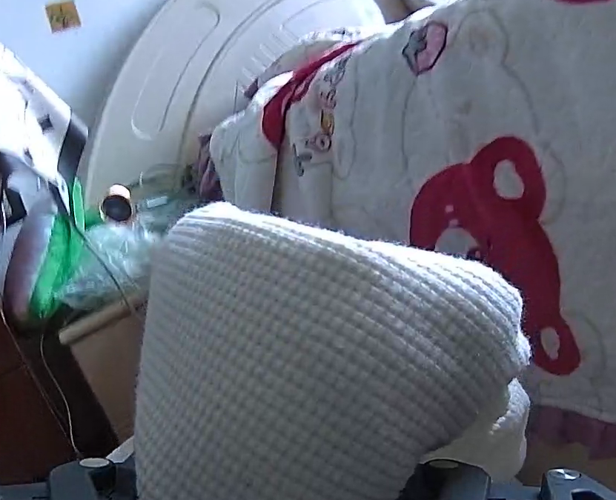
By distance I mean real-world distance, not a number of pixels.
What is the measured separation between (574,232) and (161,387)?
430 mm

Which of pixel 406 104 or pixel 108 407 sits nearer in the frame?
pixel 406 104

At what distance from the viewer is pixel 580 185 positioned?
0.428 meters

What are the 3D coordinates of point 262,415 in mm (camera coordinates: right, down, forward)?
(-8, 28, 91)

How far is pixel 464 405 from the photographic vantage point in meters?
0.093

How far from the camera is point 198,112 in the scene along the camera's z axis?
1.192 meters

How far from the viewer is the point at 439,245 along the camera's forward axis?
1.896ft

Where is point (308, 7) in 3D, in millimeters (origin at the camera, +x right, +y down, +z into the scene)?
(11, -661, 1412)

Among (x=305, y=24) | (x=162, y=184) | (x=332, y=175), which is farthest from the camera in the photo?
(x=305, y=24)

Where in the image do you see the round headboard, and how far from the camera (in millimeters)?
(259, 9), 1344 millimeters

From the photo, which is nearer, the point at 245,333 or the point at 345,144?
the point at 245,333

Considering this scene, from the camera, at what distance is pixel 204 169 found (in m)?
1.035

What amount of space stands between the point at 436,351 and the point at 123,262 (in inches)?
31.74

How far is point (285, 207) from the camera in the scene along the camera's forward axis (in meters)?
0.792

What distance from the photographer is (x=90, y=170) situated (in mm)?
1040

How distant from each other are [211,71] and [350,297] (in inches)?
48.65

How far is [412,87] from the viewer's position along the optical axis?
1.883 feet

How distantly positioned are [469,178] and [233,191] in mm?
429
